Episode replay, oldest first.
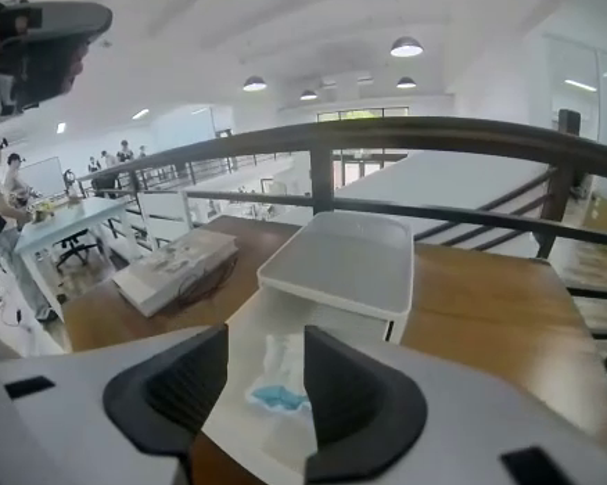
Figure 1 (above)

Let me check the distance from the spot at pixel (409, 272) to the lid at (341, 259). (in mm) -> My estimate is 100 millimeters.
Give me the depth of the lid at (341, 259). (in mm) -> 322 millimeters from the camera.
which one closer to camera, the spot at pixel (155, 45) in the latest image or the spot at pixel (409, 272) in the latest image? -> The nearer one is the spot at pixel (409, 272) in the latest image.
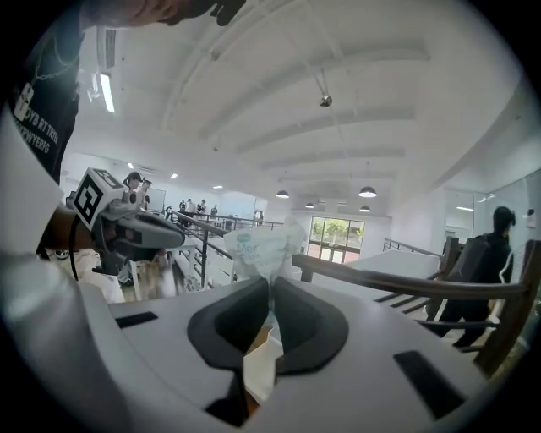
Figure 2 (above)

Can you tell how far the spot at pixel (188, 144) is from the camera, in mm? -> The depth is 4104 millimeters.
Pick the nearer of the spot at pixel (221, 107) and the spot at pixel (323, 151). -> The spot at pixel (221, 107).
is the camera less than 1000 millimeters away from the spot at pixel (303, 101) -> no
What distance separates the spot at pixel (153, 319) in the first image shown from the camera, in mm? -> Maybe 320 millimeters.
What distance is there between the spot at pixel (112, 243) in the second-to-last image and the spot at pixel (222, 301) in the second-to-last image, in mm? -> Roughly 2846 millimeters in a straight line.
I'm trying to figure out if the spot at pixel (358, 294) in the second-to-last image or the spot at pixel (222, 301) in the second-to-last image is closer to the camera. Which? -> The spot at pixel (358, 294) in the second-to-last image is closest.
